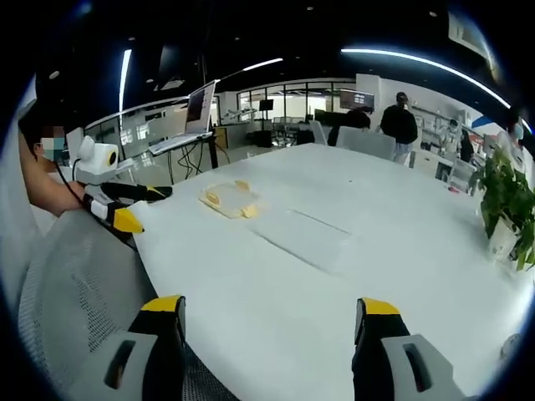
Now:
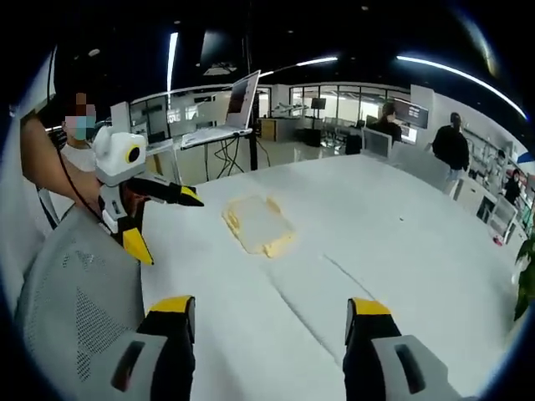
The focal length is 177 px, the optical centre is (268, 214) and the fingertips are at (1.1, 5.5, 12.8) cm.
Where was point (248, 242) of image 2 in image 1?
[228, 211]
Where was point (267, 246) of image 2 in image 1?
[245, 210]
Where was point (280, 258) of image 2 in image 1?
[258, 216]
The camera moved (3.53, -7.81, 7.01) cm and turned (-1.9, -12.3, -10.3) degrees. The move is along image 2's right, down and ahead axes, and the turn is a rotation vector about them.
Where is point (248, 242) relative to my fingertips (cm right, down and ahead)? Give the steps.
Match in image 1: (228, 211)
Lens distortion: small
With the camera's turn undone = (228, 211) rotated by (1.9, 12.3, 10.3) degrees = (268, 202)
Parallax in y = 202 - 242 = -40 px
Pixels from centre = 202 - 214 = -12 px
Depth = (focal length · move down - pixels from centre · move ahead) / parallax = (177 · (-7.81) - (-12) · 7.01) / (-40) = (-1382.37 - (-84.12)) / (-40) = -1298.25 / (-40) = 32.5 cm
Right of the camera = (x - centre x) · depth / focal length = (248 - 268) · 32.5 / 177 = -3.7 cm
Down from the camera = (y - centre y) · depth / focal length = (242 - 214) · 32.5 / 177 = 5.1 cm
Offset = (right, down, depth) - fingertips = (-3.7, 5.1, 32.5) - (1.1, 5.5, 12.8) = (-4.8, -0.4, 19.7) cm
Would closing now pinch that exact spot? no
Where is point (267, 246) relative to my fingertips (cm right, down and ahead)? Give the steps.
Match in image 1: (245, 210)
Lens distortion: small
With the camera's turn undone = (245, 210) rotated by (1.9, 12.3, 10.3) degrees = (285, 204)
Parallax in y = 204 - 246 = -42 px
Pixels from centre = 204 - 214 = -10 px
Depth = (focal length · move down - pixels from centre · move ahead) / parallax = (177 · (-7.81) - (-10) · 7.01) / (-42) = (-1382.37 - (-70.1)) / (-42) = -1312.27 / (-42) = 31.2 cm
Right of the camera ≈ -0.1 cm
Down from the camera ≈ 5.8 cm
Offset = (right, down, depth) - fingertips = (-0.1, 5.8, 31.2) - (1.1, 5.5, 12.8) = (-1.2, 0.3, 18.4) cm
Would closing now pinch that exact spot? no
